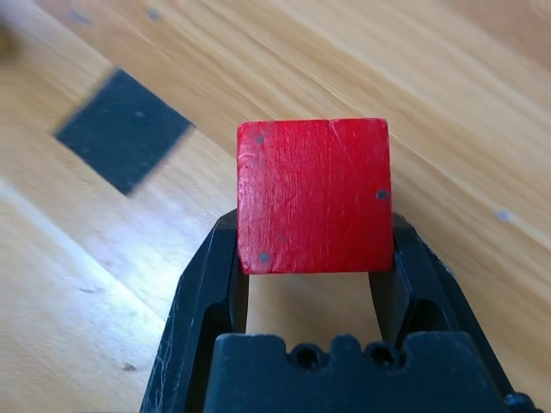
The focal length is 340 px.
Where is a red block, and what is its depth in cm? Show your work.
Position in the image: (314, 208)
Edge pixels: (237, 198), (390, 194)
Size in the image = sqrt((390 - 237)**2 + (198 - 194)**2) = 153 px
Actual size ~ 4.1 cm
Distance = focal length * actual size / size in the image = 340 * 4.1 / 153 = 9.1 cm
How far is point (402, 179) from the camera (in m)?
0.17
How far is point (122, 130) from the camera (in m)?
0.17
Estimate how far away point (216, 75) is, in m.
0.18
